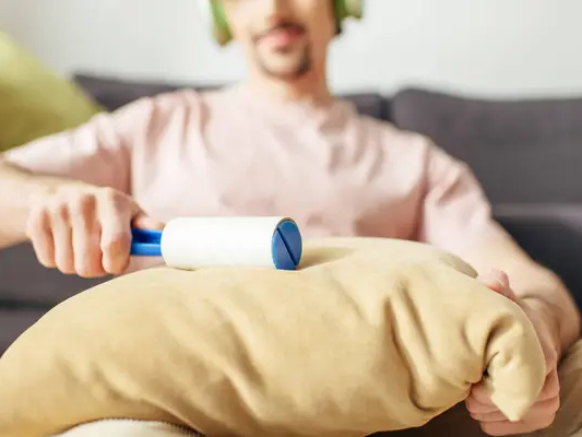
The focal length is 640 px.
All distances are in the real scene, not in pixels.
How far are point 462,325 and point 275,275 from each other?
12cm

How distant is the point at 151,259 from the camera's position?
2.34ft

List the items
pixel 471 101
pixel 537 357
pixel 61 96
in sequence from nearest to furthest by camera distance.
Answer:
pixel 537 357 < pixel 61 96 < pixel 471 101

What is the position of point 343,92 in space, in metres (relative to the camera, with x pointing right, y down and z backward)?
(0.14, -0.34, -1.70)

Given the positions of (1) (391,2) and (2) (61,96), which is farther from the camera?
(1) (391,2)

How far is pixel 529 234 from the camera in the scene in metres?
1.04

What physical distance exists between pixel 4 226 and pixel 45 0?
1.39 m

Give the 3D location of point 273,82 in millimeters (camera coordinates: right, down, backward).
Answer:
(-27, -211, -990)

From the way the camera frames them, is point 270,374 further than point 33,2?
No

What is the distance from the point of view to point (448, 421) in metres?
0.56

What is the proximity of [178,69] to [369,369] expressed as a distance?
160 centimetres

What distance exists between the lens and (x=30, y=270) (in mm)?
1049

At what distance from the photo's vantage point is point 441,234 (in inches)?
35.2

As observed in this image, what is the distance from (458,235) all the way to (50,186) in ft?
1.75

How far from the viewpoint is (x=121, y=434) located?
0.38 m

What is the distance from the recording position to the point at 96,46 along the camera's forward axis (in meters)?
1.85

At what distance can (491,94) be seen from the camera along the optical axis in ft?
5.87

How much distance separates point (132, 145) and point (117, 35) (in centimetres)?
109

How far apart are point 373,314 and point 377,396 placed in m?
0.05

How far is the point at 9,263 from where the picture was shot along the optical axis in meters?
1.04

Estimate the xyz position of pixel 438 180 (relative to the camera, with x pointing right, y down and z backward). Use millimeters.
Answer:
(219, -56, -946)

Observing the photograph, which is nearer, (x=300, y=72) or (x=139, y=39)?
(x=300, y=72)

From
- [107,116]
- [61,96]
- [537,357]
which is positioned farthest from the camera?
[61,96]
